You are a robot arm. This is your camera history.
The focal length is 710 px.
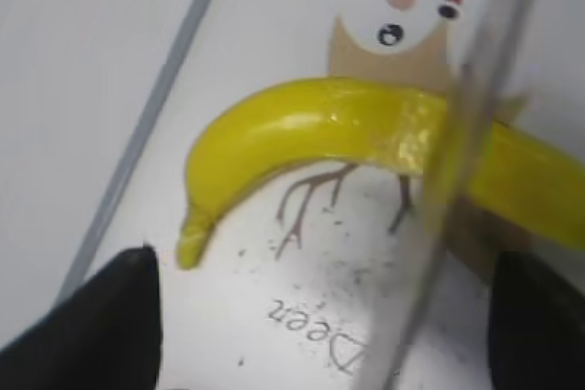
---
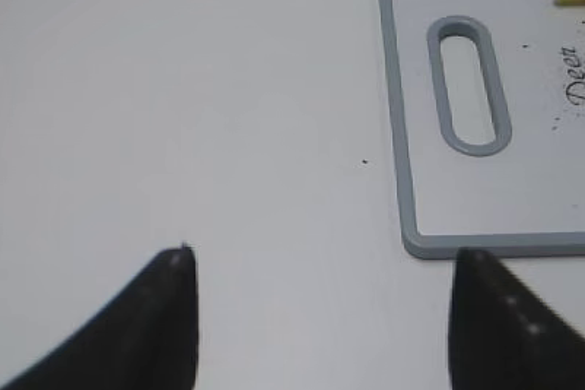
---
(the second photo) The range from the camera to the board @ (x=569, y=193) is 0.38 m.
